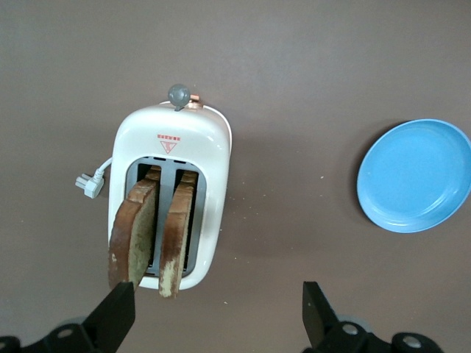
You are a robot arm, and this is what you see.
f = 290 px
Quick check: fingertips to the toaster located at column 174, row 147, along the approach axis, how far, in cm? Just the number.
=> 14.7
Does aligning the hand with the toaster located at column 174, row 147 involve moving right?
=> no
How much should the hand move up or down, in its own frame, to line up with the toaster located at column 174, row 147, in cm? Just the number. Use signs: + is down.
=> -8.4
